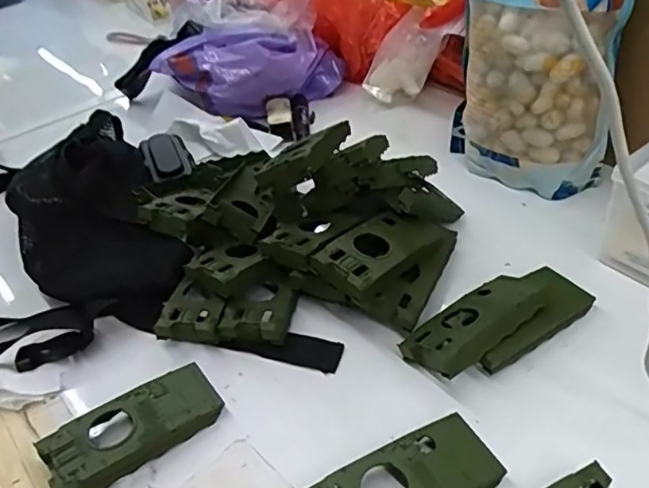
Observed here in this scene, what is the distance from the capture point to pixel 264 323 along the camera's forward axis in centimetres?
40.3

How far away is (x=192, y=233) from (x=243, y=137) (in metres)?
0.191

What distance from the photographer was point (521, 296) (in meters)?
0.383

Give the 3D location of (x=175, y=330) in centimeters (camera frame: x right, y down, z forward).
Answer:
(-10.6, 6.2, 41.1)

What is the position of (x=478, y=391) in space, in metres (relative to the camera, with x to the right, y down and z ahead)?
(0.099, 0.095, 0.368)

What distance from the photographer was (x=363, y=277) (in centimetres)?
37.9

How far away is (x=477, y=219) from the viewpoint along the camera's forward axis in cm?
50.7

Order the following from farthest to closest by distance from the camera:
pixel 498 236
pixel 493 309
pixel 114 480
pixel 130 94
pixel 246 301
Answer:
1. pixel 130 94
2. pixel 498 236
3. pixel 246 301
4. pixel 493 309
5. pixel 114 480

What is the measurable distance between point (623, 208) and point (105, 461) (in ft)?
1.278

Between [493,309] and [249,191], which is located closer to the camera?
[493,309]

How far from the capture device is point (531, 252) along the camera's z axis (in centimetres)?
47.0

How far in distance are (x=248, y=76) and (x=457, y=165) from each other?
0.823 feet

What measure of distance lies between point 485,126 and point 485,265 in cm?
13.7

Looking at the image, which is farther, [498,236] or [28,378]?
[498,236]

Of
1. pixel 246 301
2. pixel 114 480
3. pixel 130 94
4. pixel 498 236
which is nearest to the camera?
pixel 114 480

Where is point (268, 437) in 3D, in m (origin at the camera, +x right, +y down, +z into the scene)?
(-0.035, 0.121, 0.359)

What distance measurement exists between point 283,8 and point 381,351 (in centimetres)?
45.6

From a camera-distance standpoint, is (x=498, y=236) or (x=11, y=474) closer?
(x=11, y=474)

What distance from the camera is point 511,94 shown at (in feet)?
1.601

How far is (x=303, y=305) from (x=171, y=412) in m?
0.127

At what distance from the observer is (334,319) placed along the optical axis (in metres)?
0.433

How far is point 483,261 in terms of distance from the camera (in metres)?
0.463

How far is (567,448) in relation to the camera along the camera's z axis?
1.092ft
